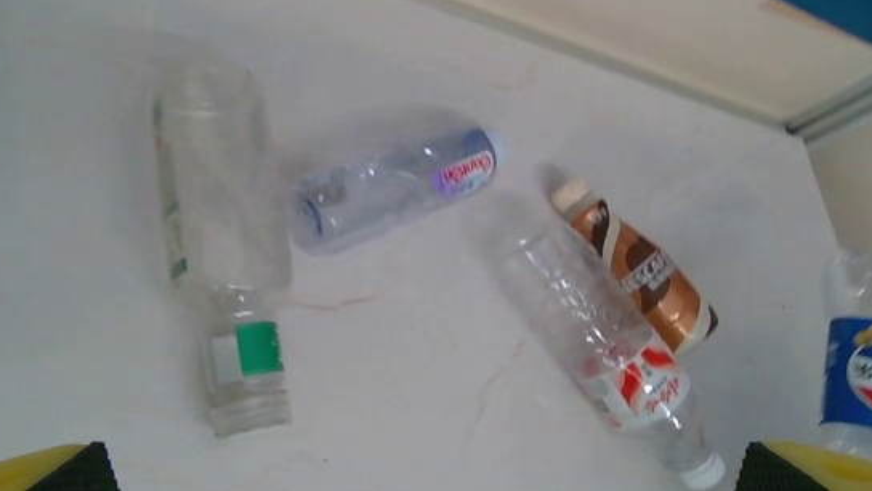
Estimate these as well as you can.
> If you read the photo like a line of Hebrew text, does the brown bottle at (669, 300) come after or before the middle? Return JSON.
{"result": "before"}
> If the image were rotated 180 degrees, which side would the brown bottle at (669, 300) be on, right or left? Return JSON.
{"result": "left"}
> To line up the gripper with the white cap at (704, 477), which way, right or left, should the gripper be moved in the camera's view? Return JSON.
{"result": "right"}
